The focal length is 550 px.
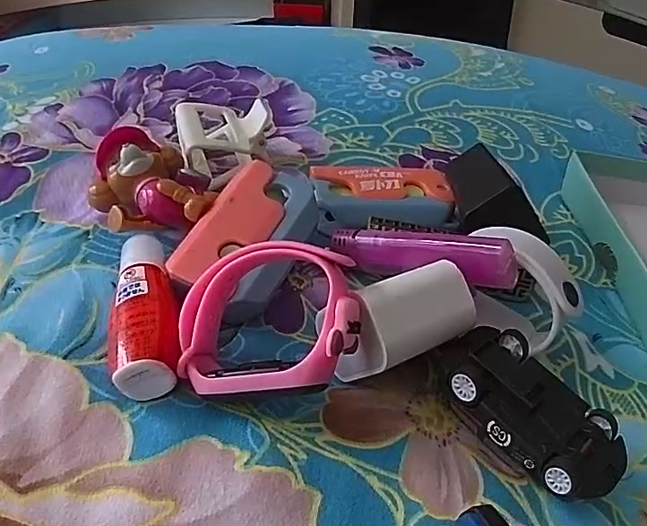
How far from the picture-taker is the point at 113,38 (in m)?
0.462

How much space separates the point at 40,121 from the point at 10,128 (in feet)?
0.072

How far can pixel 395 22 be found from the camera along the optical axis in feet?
4.203

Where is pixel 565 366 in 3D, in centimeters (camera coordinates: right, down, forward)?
(10.2, 3.9, 21.2)

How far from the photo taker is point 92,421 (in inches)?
6.76

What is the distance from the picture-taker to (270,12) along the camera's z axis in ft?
5.027

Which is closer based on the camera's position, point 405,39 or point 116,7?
point 405,39

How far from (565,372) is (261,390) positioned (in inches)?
5.02

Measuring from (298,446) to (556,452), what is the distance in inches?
3.33

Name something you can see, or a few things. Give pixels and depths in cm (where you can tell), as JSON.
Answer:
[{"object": "watch band", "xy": [263, 323]}, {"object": "clip", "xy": [222, 130]}, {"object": "cylinder", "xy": [415, 318], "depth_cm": 17.6}]

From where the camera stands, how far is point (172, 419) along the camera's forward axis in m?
0.175

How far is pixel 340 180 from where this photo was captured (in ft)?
0.865

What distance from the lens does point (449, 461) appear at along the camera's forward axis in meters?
0.174

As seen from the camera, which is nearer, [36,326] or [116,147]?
[36,326]

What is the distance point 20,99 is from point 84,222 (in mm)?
187

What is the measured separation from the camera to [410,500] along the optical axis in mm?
161

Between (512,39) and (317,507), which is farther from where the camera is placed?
(512,39)

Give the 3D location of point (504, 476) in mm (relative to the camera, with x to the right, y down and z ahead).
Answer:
(64, 69, 170)
